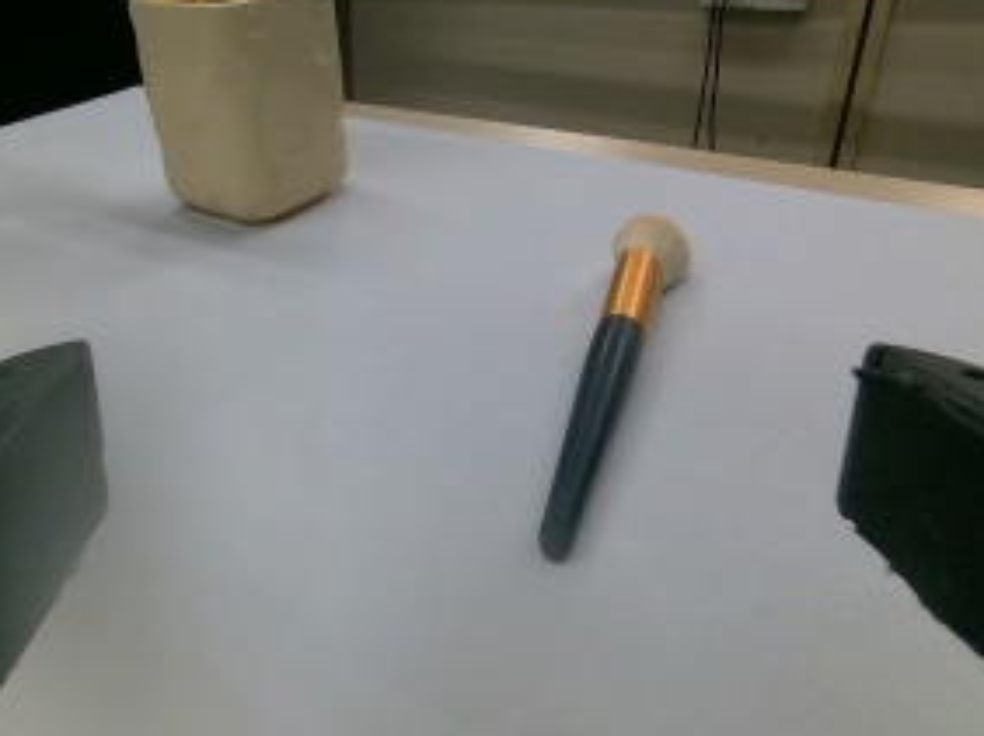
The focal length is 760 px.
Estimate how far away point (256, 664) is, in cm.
17.1
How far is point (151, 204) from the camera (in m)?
0.428
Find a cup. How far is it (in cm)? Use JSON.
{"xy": [239, 50], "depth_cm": 34.2}
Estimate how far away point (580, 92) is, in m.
1.531
